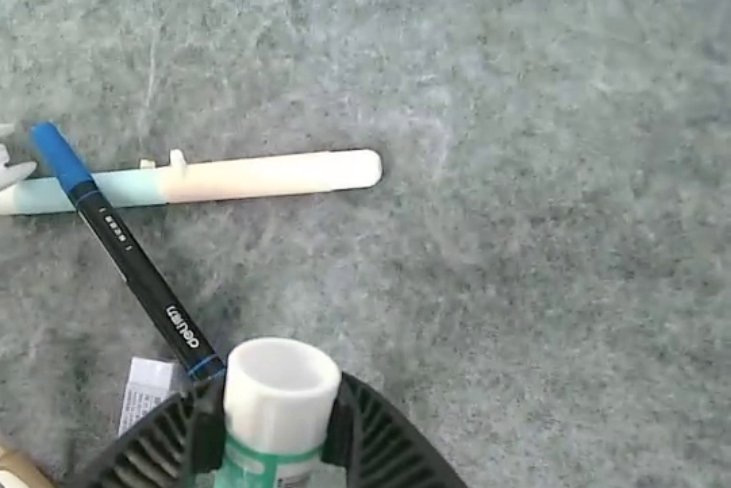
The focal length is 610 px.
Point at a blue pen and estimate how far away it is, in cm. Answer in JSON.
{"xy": [143, 280], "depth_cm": 20.0}
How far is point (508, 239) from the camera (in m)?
0.182
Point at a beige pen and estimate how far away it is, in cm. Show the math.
Location: (15, 471)
Endpoints: (0, 482), (26, 456)
Size in pixels = √((26 − 0)² + (482 − 456)²) = 37 px
Real size ≈ 1.3 cm
Distance from the camera = focal length × real size ÷ size in pixels = 610 × 1.3 ÷ 37 = 21.4 cm
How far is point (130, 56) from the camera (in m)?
0.229
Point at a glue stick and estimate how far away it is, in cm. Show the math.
Location: (276, 457)
Endpoints: (217, 475), (307, 487)
Size in pixels = √((307 − 217)² + (487 − 475)²) = 91 px
Real size ≈ 1.8 cm
Distance from the camera = focal length × real size ÷ size in pixels = 610 × 1.8 ÷ 91 = 12.1 cm
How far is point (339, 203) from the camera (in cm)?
19.7
